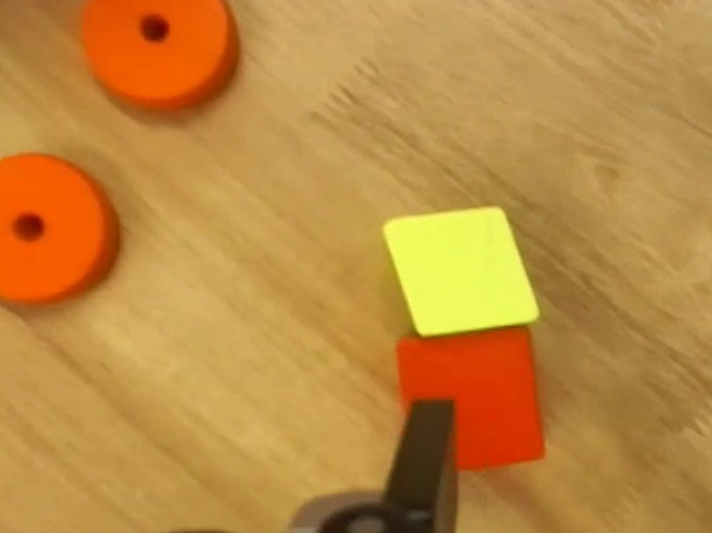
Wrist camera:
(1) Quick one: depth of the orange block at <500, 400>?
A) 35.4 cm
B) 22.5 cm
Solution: B
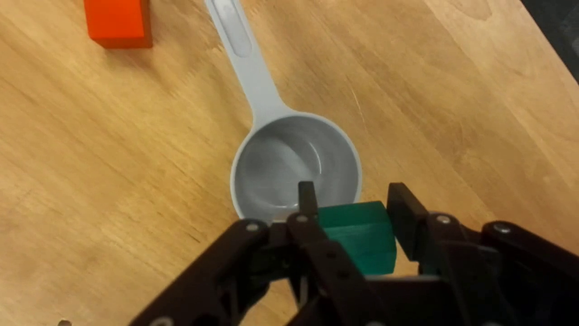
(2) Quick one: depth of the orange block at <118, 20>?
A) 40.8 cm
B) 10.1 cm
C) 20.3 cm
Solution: C
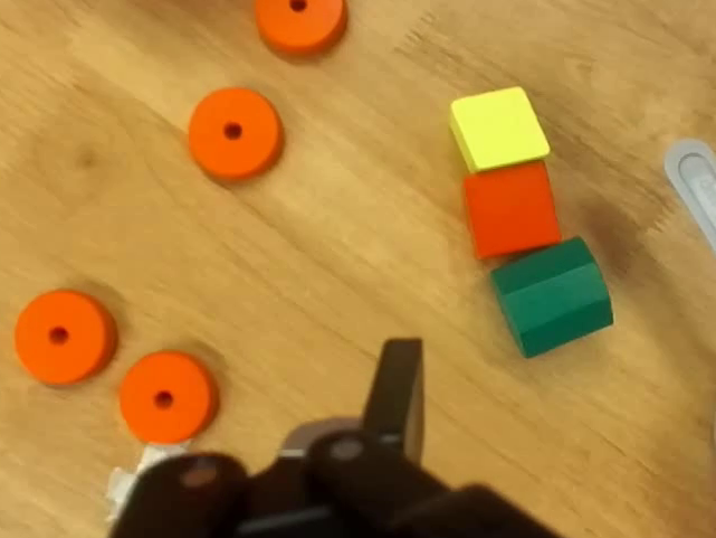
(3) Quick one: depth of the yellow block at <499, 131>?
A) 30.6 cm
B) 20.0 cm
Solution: A
